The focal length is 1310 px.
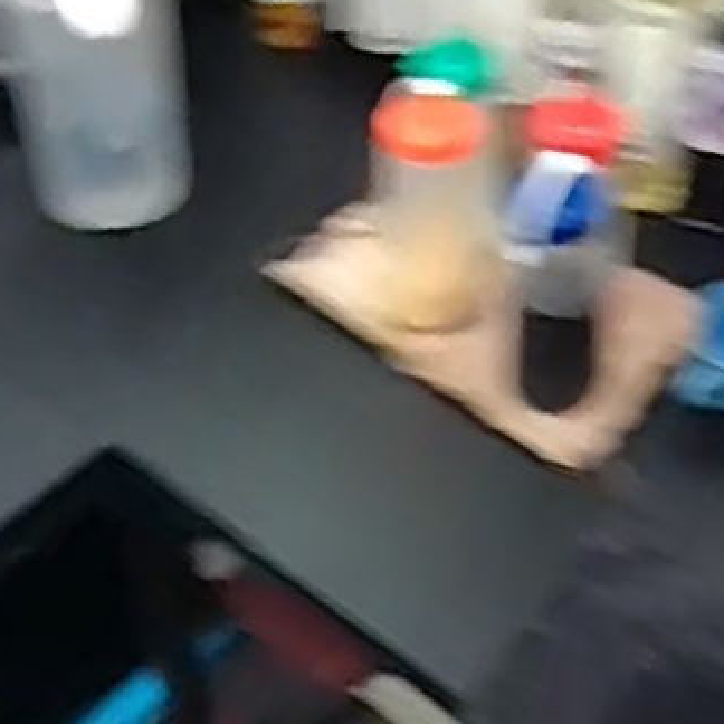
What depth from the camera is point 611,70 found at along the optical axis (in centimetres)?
105.0

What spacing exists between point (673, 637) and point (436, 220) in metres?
0.397

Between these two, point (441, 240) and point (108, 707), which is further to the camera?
point (108, 707)

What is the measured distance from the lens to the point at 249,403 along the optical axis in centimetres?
102.8

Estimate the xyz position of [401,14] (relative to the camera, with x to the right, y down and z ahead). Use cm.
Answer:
(3.5, -31.6, 118.4)

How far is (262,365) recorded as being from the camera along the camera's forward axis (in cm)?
103.5

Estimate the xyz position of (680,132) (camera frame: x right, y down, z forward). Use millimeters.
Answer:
(256, -184, 1048)

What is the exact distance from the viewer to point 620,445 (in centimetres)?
92.5

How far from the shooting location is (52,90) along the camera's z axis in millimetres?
1023

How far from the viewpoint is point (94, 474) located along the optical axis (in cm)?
96.6

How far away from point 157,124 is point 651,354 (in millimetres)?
435

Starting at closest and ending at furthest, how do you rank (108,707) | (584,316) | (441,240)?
(584,316) < (441,240) < (108,707)

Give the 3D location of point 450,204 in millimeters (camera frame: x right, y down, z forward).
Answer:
(70, -126, 1041)

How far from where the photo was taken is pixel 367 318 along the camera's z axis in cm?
103.8

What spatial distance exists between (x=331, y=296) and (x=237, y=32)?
0.424 m

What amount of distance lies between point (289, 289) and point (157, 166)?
0.172m

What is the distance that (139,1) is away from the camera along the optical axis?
0.936m

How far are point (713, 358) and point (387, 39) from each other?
476mm

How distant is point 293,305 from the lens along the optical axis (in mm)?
1041

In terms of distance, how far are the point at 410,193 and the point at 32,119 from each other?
0.331 meters

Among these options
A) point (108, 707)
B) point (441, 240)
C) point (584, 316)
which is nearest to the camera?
point (584, 316)

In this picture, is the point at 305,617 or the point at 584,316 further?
the point at 305,617
